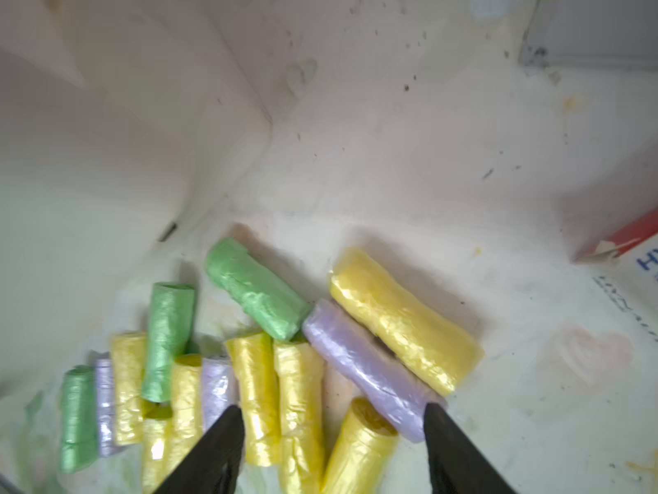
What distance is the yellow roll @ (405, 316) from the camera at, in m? approximately 0.180m
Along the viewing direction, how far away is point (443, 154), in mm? approximately 207mm
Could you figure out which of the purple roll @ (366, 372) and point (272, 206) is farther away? point (272, 206)
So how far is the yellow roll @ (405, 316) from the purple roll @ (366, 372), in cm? approximately 4.5cm
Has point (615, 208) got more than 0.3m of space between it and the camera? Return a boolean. false
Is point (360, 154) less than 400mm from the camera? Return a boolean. true
